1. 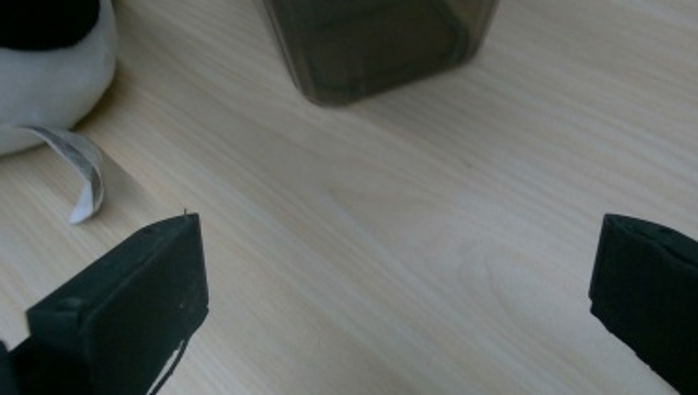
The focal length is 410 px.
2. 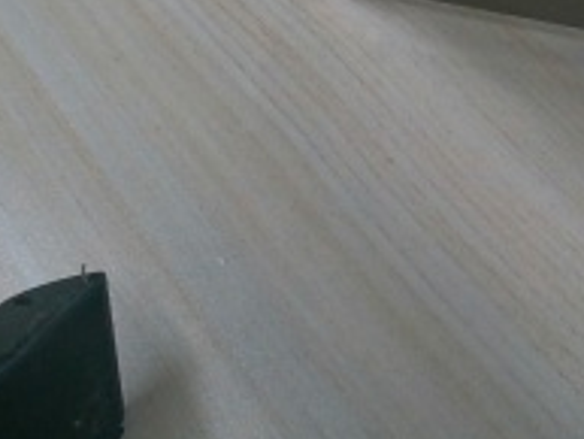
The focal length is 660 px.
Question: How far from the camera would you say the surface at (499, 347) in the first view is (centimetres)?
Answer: 17.5 centimeters

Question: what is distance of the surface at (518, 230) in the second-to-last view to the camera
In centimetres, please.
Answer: 20.1 centimeters

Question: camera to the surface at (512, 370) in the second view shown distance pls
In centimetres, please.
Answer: 9.6 centimeters

